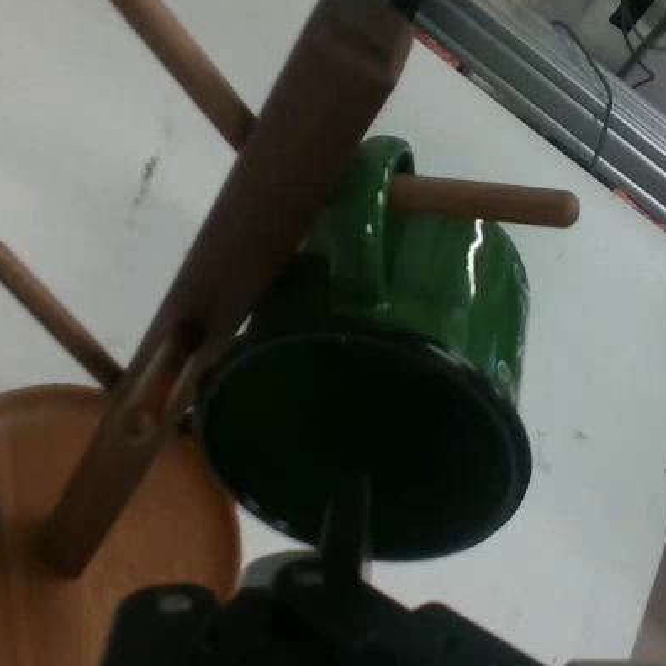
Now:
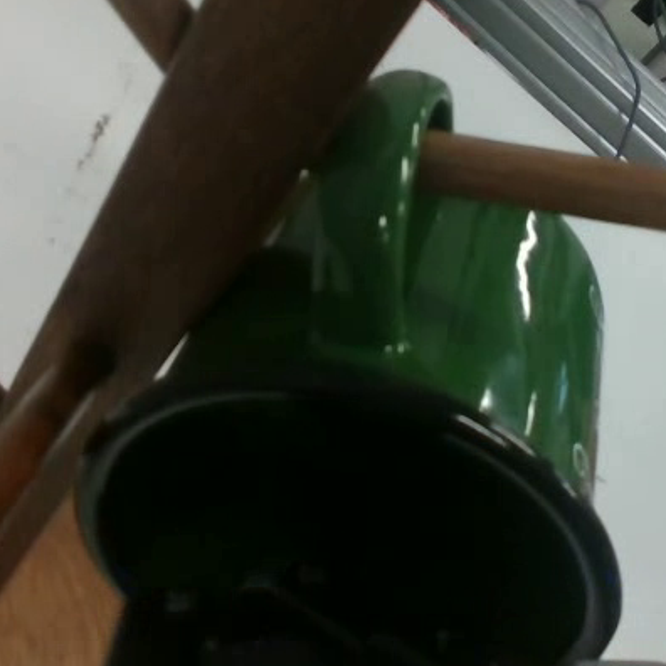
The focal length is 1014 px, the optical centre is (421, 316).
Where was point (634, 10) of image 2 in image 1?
[612, 20]
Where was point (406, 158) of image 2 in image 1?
[381, 191]
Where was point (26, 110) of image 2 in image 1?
[87, 159]
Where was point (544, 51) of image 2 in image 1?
[523, 69]
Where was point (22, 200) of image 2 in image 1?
[91, 233]
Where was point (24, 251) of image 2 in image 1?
[96, 274]
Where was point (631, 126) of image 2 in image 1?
[606, 130]
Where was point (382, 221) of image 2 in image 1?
[368, 229]
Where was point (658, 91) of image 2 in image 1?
[629, 97]
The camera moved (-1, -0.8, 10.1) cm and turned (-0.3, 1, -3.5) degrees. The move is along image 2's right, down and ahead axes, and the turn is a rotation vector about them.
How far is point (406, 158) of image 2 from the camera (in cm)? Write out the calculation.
Match in image 1: (381, 191)
Lens distortion: small
With the camera's turn undone = (381, 191) rotated by (0.3, -1, 3.5) degrees = (371, 183)
Shift in x = 371 - 406 = -35 px
Pixels from centre = 371 - 421 = -50 px
Depth = (focal length * move right - pixels from centre * move ahead) / shift = (1014 * (-1) - (-50) * 10.1) / (-35) = (-1014 - (-505)) / (-35) = -509 / (-35) = 14.5 cm
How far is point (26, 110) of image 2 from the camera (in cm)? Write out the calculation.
Match in image 1: (87, 159)
Lens distortion: small
With the camera's turn undone = (87, 159) rotated by (0.3, -1, 3.5) degrees = (77, 132)
Shift in x = 77 - 26 = 51 px
Pixels from centre = 77 - 421 = -344 px
Depth = (focal length * move right - pixels from centre * move ahead) / shift = (1014 * (-1) - (-344) * 10.1) / 51 = (-1014 - (-3474.4)) / 51 = 2460.4 / 51 = 48.2 cm
